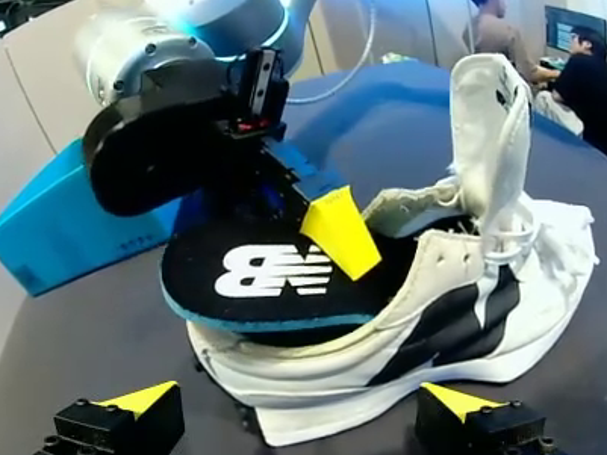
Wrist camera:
Who's closer to the camera, the spot at pixel (298, 188) or the spot at pixel (361, 43)?
The spot at pixel (298, 188)

Who's closer to the camera, the spot at pixel (400, 17) or the spot at pixel (84, 147)?
The spot at pixel (84, 147)

Who's closer to the camera, the spot at pixel (470, 18) or the spot at pixel (136, 398)?
The spot at pixel (136, 398)

What distance is there between the spot at pixel (324, 195) and the spot at pixel (136, 398)? [centimeters]
11.1cm

Taking depth into account, what's the distance between the spot at pixel (470, 18) and the spot at pixel (298, 188)? [centimeters]
197.5cm

what's the real distance the spot at pixel (84, 147) to the spot at pixel (400, 17)
[centimeters]
221.1cm

Need depth of the spot at pixel (324, 195) from the camera. [centimeters]
14.3cm

